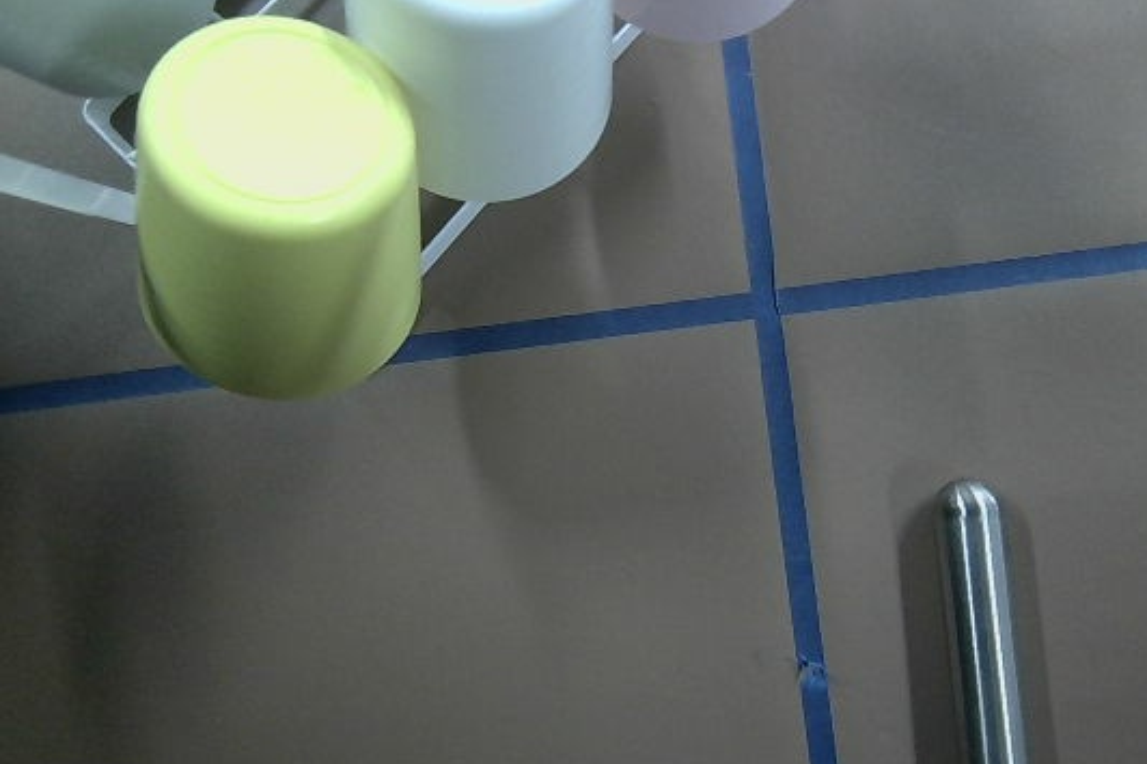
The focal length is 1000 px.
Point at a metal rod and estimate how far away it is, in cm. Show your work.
Position in the image: (975, 544)
Endpoints: (963, 690), (1019, 683)
Size in pixels = √((1019 − 963)² + (690 − 683)²) = 56 px
Physical size ≈ 1.9 cm
Depth = focal length × physical size / size in pixels = 1000 × 1.9 / 56 = 33.9 cm
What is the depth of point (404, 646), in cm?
36.7
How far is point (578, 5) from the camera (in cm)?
22.4
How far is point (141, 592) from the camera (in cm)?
37.0
